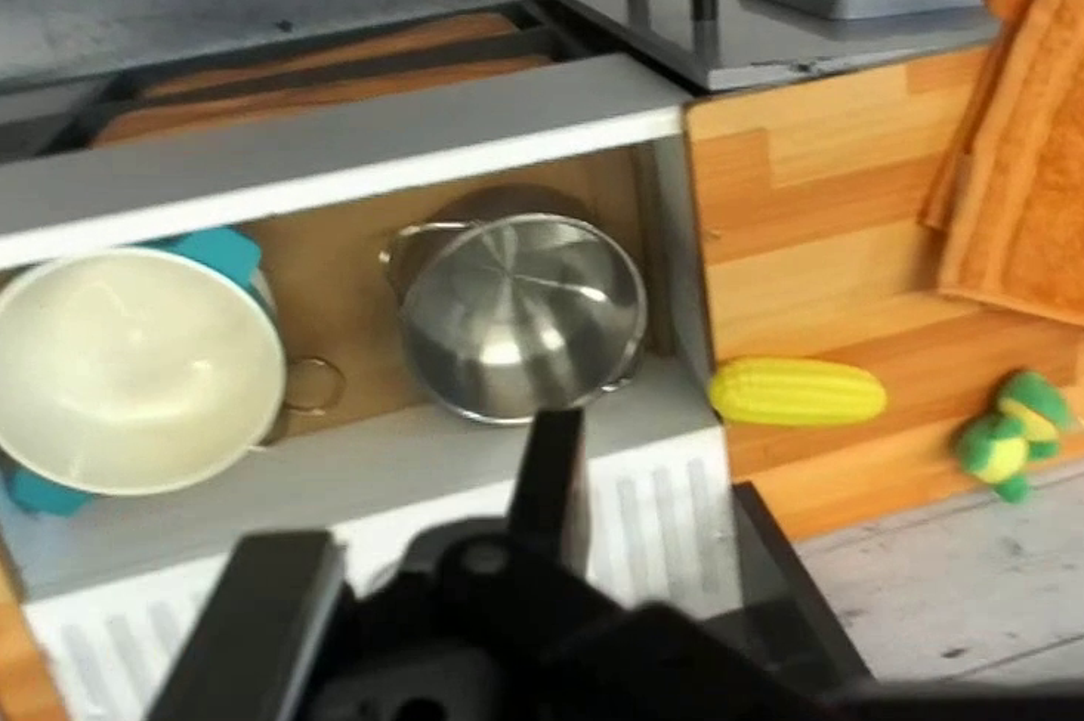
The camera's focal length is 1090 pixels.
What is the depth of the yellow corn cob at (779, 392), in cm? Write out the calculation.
Physical span ≈ 8.8 cm
Edge pixels: (710, 392), (885, 392)
Span in the image = 885 - 710 = 175 px
Distance from the camera = focal length · physical span / span in the image = 1090 · 8.8 / 175 = 54.8 cm
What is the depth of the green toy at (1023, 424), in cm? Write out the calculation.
Physical span ≈ 6.3 cm
Edge pixels: (982, 481), (1052, 386)
Span in the image = √((1052 - 982)² + (481 - 386)²) = 118 px
Distance from the camera = focal length · physical span / span in the image = 1090 · 6.3 / 118 = 58.2 cm
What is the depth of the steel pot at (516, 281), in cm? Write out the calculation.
Physical span ≈ 11.7 cm
Edge pixels: (401, 334), (636, 268)
Span in the image = √((636 - 401)² + (334 - 268)²) = 244 px
Distance from the camera = focal length · physical span / span in the image = 1090 · 11.7 / 244 = 52.3 cm
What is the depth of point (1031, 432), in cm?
56.8
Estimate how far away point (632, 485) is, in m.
0.538
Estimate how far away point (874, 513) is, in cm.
58.7
